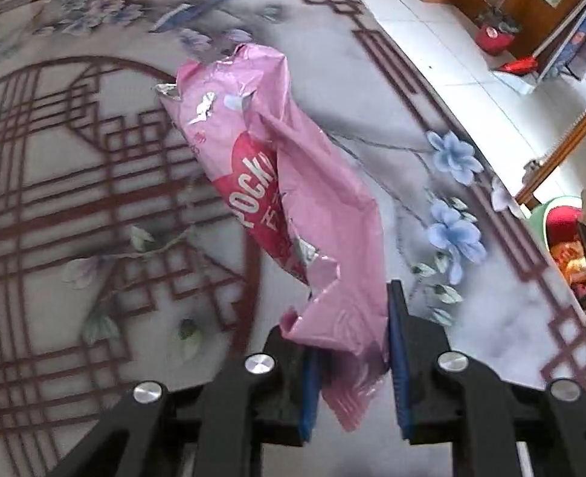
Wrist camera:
The estimated depth of pixel column 386, row 27 from the camera is 178 centimetres.
Pixel column 268, row 27 is farther from the camera than pixel column 162, row 156 by 10 centimetres.
The range from the camera to pixel column 65, row 219 is 25 centimetres.
In this image, the depth of pixel column 112, row 287 is roughly 24 centimetres.
Pixel column 387, row 172 is at a depth of 31 centimetres.
The range from the camera to pixel column 562, row 143 is 56 centimetres.
The estimated distance from pixel column 112, row 287 to pixel column 387, row 172 is 24 centimetres.
